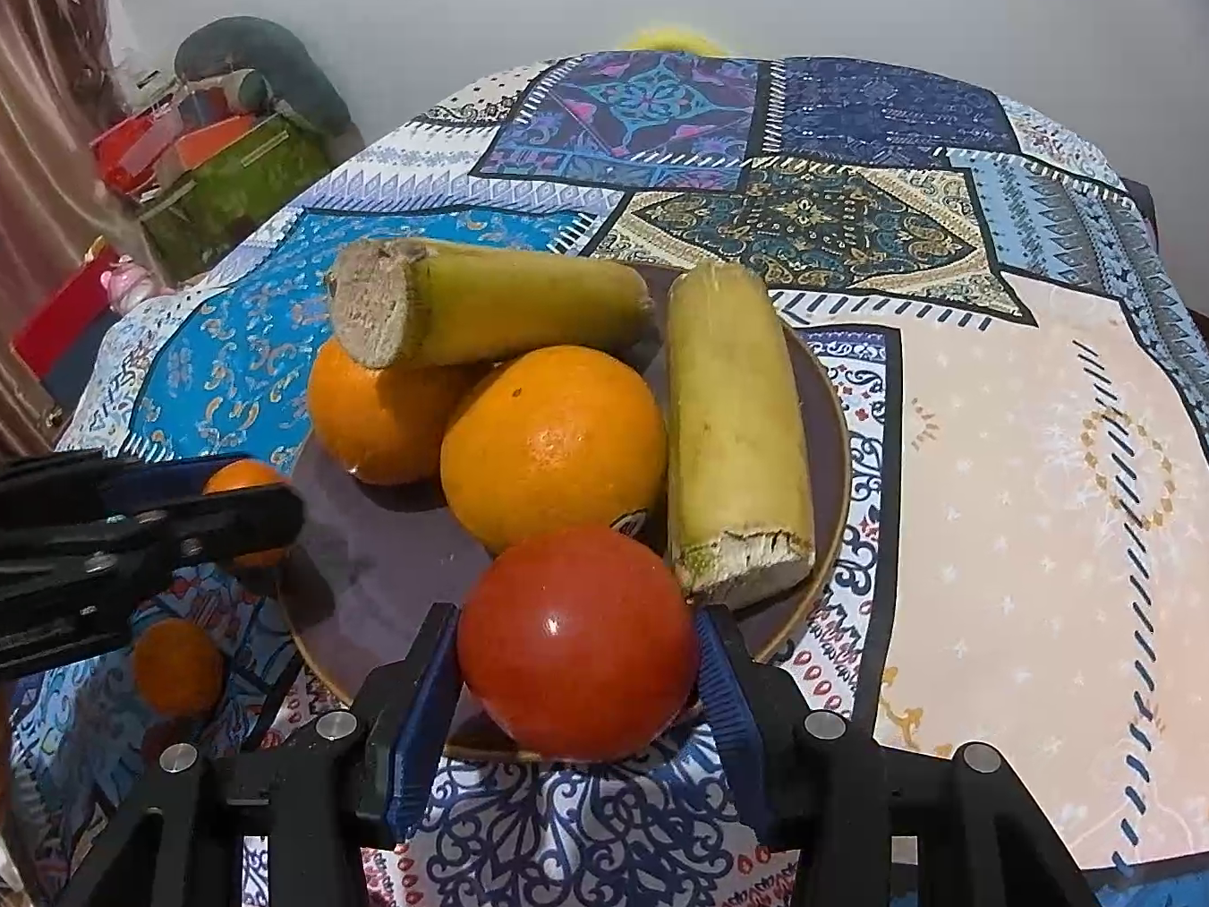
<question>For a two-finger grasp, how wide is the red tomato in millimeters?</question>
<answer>My estimate is 47 millimeters.</answer>
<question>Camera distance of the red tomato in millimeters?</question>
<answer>98 millimeters.</answer>
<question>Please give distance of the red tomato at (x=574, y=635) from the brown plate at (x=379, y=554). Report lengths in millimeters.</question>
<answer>Somewhere around 107 millimeters.</answer>
